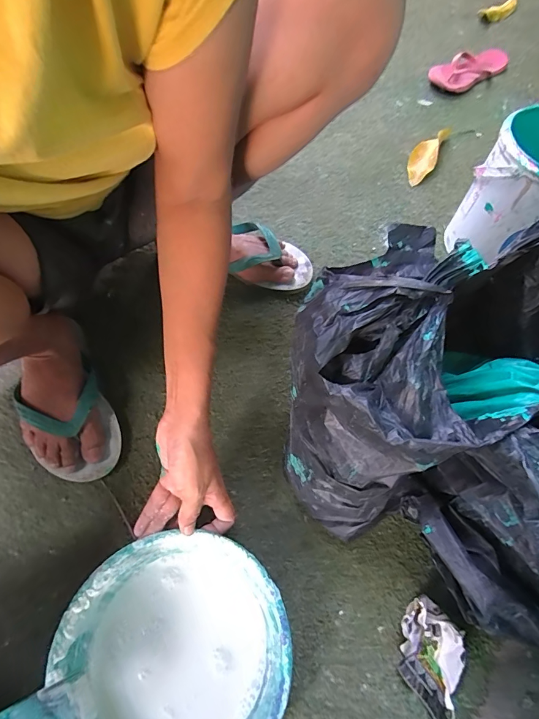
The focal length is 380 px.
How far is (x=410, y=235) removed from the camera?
36.7cm

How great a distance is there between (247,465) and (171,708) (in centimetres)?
23.3

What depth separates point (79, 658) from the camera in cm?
34.4

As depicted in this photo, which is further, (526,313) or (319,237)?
(319,237)

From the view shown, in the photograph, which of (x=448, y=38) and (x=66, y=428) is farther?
(x=448, y=38)

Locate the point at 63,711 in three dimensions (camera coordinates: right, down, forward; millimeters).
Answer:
(-157, 268, 292)

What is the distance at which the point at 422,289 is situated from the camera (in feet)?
0.938

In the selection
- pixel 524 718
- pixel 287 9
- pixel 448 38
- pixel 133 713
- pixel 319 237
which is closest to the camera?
pixel 287 9

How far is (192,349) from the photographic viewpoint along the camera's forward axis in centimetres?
35.9

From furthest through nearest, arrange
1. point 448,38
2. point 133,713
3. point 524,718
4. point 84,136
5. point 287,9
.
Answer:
point 448,38
point 524,718
point 133,713
point 287,9
point 84,136

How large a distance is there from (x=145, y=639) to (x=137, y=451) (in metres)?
0.196

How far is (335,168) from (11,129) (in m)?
0.688

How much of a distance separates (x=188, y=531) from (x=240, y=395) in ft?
0.632

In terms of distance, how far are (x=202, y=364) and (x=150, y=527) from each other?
17.1cm

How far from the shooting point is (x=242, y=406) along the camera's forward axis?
0.513 metres

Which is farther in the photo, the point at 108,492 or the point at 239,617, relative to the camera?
the point at 108,492

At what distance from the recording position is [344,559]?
0.433 meters

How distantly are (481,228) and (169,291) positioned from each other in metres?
0.489

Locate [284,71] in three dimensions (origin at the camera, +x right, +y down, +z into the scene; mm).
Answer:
(12, -233, 311)

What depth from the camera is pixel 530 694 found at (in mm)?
391

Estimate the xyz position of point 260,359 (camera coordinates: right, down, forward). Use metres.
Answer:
(-0.014, 0.000, 0.548)

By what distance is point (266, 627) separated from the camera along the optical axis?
37.2 centimetres

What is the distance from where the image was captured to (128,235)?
475mm
